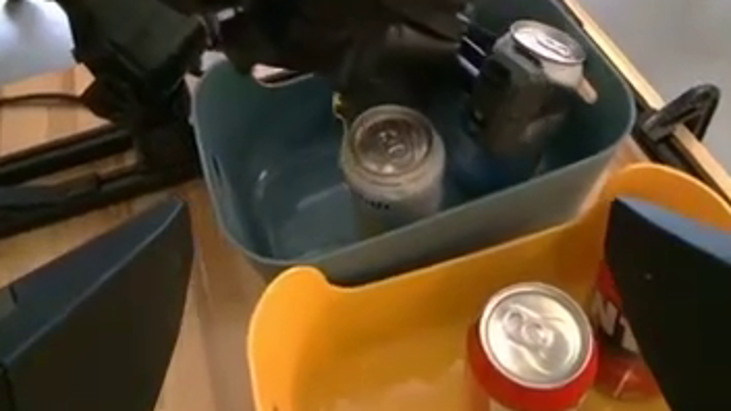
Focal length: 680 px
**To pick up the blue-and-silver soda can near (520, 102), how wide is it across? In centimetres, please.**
5.2 centimetres

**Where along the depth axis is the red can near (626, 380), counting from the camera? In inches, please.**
15.7 inches

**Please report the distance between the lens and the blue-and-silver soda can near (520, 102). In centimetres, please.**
36.3 centimetres

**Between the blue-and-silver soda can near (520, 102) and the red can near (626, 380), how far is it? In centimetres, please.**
18.3 centimetres

